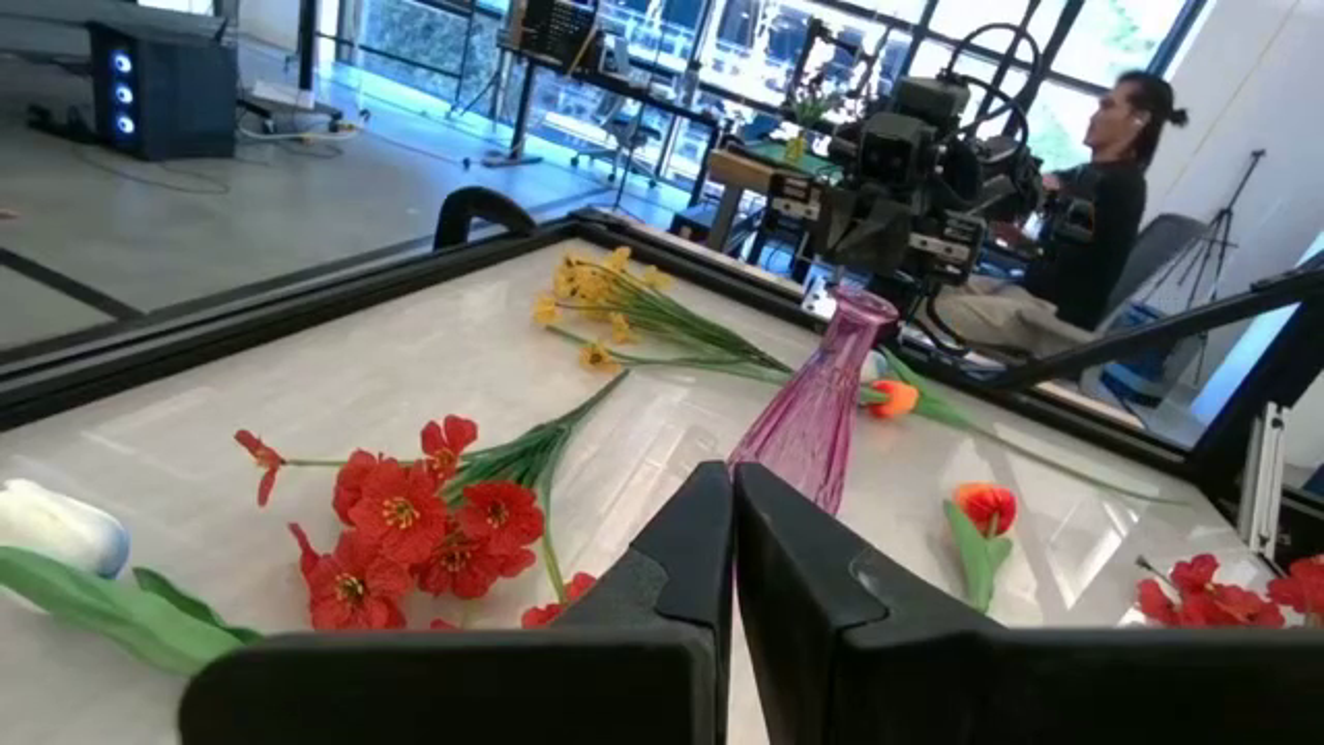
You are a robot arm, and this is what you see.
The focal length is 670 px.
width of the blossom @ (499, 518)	35 mm
